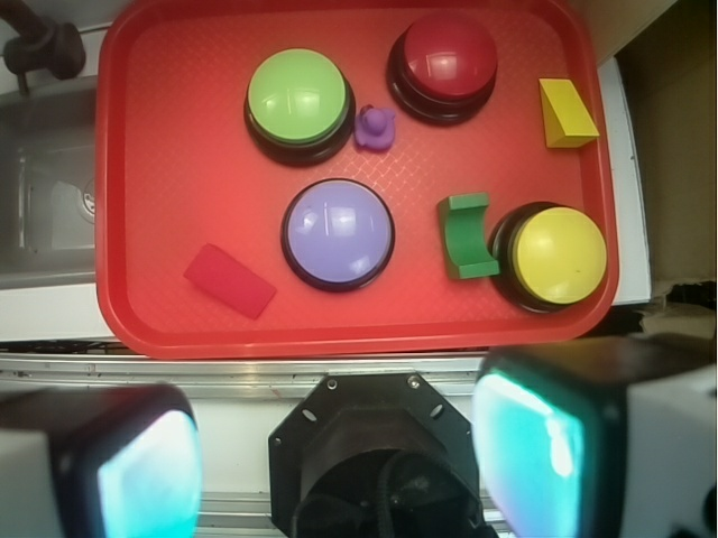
What gripper opening do I need for the small red wedge block? Give it in inches.
1.3 in
What gripper opening do I need for the green button located at [297, 101]?
A) 5.0 in
B) 2.8 in
B
What's the distance from my viewpoint to the red button located at [445, 58]?
A) 10.1 in
B) 4.7 in
C) 2.2 in
A
